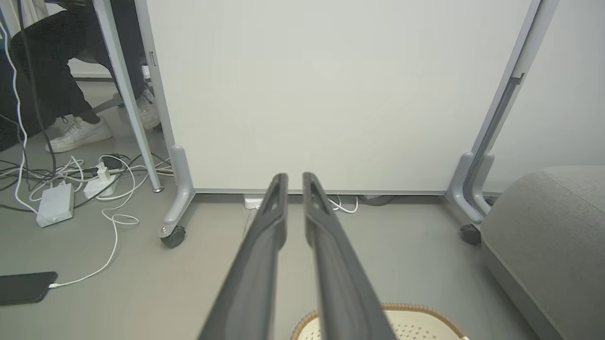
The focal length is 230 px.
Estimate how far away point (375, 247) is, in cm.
71.4
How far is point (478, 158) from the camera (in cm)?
79.4
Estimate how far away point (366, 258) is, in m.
0.675
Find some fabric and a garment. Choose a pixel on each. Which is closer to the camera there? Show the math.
Fabric: at (542, 227), depth ≈ 44.5 cm
Garment: at (66, 34), depth ≈ 106.9 cm
Compare the depths: 44.5 < 106.9
Answer: fabric
